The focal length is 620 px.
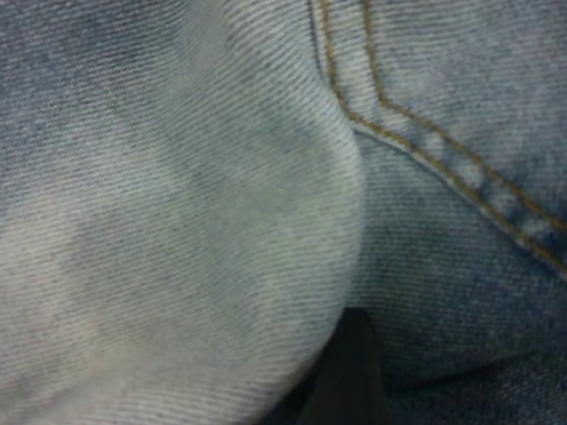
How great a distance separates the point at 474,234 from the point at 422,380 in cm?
3.0

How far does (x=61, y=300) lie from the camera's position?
13.7 centimetres

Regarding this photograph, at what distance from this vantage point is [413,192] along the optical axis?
0.396 feet

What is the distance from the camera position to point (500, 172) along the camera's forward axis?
0.383ft

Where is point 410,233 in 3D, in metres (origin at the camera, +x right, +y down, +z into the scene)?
(0.025, 0.004, 0.121)

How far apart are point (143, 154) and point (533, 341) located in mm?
88

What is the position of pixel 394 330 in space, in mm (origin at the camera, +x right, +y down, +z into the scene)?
(22, 23, 121)

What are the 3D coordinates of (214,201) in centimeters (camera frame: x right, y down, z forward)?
(-1.5, -0.2, 13.3)

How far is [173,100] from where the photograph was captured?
0.453ft

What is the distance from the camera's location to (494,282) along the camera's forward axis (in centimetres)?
11.7

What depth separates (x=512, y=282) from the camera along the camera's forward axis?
0.382ft

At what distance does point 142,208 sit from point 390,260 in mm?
54

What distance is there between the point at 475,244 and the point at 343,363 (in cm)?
3.6

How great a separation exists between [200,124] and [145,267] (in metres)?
0.033

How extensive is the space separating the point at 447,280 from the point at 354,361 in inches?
1.09

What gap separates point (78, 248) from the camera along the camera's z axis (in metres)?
0.137

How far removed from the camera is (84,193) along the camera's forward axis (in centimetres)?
13.8

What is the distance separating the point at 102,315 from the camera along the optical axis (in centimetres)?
13.7
